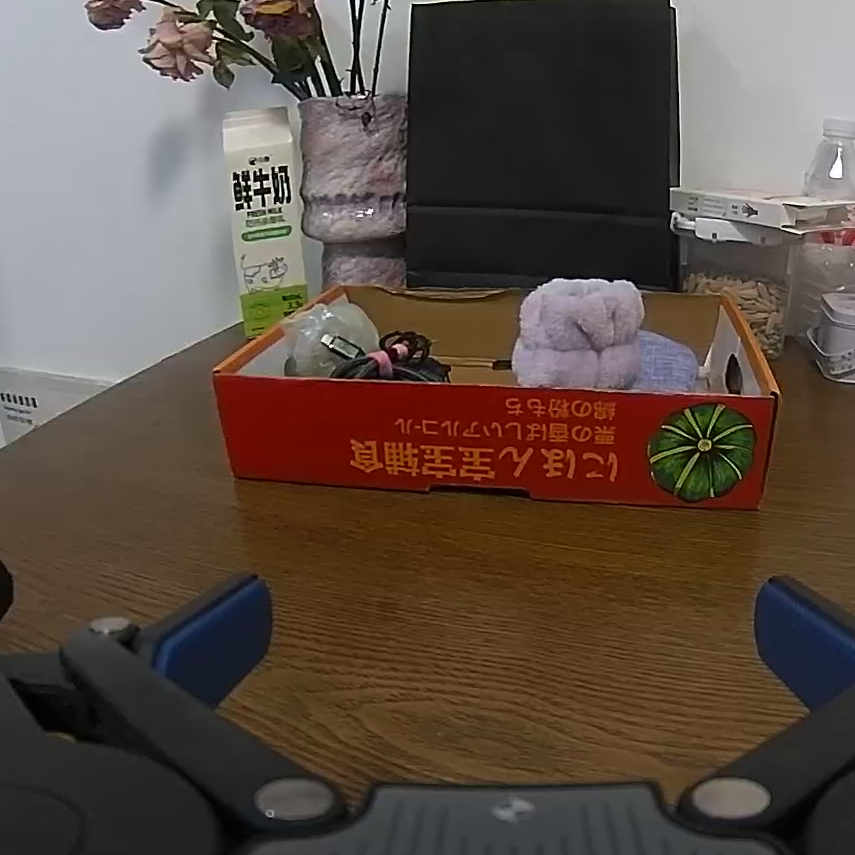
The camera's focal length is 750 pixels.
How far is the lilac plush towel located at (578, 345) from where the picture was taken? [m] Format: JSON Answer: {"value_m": 0.389}
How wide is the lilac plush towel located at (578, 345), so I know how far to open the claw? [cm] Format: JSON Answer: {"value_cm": 6.8}
